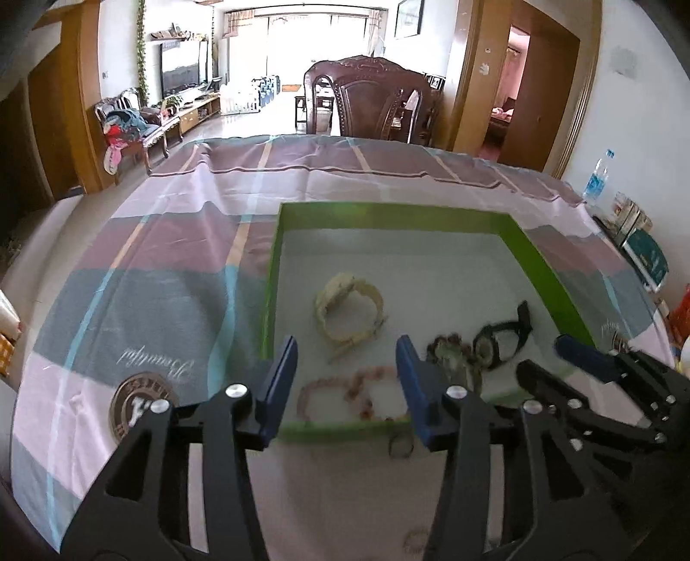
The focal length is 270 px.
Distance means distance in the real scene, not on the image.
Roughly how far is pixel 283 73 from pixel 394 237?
18.170 feet

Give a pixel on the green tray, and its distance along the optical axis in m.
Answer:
(388,214), 0.271 m

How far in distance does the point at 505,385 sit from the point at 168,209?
0.507 metres

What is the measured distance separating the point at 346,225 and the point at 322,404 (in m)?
0.176

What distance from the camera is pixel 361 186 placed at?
1.424 ft

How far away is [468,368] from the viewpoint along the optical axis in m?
0.215

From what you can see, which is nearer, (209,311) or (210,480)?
(210,480)

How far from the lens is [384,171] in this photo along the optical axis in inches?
19.16

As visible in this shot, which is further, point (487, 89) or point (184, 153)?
point (487, 89)

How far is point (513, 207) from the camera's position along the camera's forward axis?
0.448m

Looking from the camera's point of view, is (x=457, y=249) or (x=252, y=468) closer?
(x=252, y=468)

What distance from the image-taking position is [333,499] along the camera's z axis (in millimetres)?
137

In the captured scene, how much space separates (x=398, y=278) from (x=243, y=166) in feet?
1.250

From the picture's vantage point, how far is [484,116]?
168.8cm

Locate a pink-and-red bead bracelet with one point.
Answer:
[341,395]

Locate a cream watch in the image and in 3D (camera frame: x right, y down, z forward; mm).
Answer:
(349, 309), at (4, 34, 252)

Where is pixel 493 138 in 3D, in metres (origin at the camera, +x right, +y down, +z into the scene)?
(2.334, -2.143, 3.333)

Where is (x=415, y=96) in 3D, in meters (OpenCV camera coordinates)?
(0.279, -0.715, 0.869)

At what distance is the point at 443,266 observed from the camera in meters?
0.306

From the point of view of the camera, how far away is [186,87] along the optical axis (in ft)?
9.642
